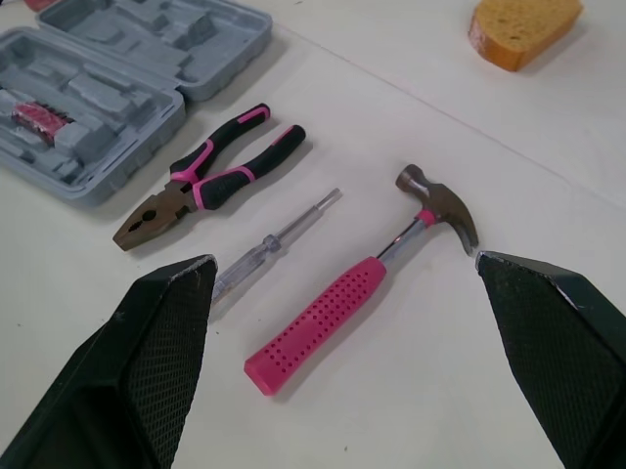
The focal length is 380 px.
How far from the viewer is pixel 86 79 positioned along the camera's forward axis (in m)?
0.310

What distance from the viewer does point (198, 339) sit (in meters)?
0.086

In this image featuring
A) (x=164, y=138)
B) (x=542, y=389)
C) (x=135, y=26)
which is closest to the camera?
(x=542, y=389)

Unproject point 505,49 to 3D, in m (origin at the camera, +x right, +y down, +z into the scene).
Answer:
(0.171, -0.164, 0.341)

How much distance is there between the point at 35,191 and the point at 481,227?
31.2 cm

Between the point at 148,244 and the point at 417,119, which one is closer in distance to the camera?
the point at 148,244

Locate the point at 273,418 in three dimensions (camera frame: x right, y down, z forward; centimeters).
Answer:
(-2.2, 9.8, 20.1)

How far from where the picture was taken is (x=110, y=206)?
0.872 ft

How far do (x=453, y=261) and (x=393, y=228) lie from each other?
1.73 inches

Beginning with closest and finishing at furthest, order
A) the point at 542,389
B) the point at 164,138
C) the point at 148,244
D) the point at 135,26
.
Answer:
1. the point at 542,389
2. the point at 148,244
3. the point at 164,138
4. the point at 135,26

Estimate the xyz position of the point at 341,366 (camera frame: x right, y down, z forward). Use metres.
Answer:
(0.015, 0.075, 0.214)

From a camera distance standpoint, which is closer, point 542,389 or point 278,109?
point 542,389

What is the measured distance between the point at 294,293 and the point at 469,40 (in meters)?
0.311

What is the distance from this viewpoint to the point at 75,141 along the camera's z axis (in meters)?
0.277

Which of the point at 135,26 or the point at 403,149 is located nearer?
the point at 403,149

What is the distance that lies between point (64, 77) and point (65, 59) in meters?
0.020

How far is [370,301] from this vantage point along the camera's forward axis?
233 millimetres

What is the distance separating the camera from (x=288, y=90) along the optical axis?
0.331 m

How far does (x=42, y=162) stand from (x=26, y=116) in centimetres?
4.3

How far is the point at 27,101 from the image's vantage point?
305 mm

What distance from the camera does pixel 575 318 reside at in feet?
0.213

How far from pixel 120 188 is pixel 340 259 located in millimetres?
165

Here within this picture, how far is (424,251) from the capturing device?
0.823 ft
